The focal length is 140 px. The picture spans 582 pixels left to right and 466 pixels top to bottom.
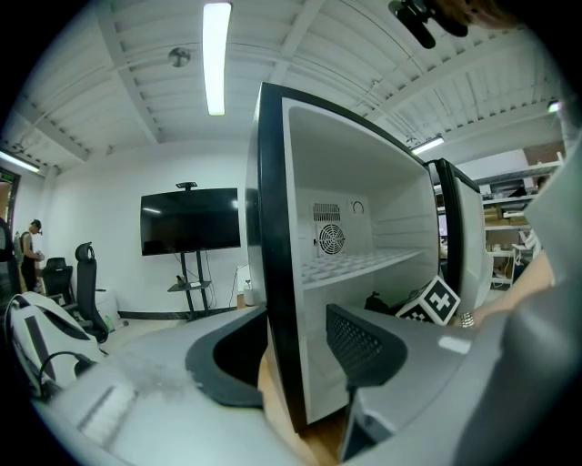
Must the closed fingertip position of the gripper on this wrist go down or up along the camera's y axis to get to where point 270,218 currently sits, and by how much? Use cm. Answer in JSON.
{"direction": "up", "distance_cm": 6.7}

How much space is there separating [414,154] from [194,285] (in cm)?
195.4

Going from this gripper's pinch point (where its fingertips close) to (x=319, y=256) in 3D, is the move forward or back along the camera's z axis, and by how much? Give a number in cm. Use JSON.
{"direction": "forward", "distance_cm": 23.8}

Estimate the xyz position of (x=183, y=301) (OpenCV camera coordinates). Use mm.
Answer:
(-1617, 927, 1541)

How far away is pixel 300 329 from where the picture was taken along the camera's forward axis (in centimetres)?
9.9

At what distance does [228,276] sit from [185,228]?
0.83 m

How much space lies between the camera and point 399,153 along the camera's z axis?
0.616ft

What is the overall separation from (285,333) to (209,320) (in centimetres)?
6.0

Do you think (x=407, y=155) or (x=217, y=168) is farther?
(x=217, y=168)

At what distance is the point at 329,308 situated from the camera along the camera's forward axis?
91mm

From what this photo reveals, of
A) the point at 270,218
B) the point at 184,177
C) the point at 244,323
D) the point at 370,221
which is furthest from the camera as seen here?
the point at 184,177

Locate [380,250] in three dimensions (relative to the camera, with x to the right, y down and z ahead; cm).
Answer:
(25.1, 4.0, 37.1)

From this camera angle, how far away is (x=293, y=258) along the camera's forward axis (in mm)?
110

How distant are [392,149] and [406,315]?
11.01 inches

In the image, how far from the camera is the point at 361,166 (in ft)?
0.79

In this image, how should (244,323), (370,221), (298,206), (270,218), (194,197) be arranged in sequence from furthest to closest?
(194,197)
(370,221)
(298,206)
(270,218)
(244,323)

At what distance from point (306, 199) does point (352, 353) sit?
326 millimetres

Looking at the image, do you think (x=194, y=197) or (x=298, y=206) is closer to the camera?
(x=298, y=206)

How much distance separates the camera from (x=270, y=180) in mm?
103

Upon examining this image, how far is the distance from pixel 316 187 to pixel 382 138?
0.20 meters

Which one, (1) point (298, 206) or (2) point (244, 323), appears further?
(1) point (298, 206)

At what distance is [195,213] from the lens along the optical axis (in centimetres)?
136.4

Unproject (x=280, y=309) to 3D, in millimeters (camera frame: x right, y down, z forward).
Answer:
(-12, 55, 96)

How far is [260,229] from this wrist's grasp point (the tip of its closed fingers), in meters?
0.07

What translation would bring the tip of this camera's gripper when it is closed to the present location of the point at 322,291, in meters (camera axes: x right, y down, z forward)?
(0.064, 0.095, 0.247)

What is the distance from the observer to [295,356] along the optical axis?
0.321ft

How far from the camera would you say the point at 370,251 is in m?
0.42
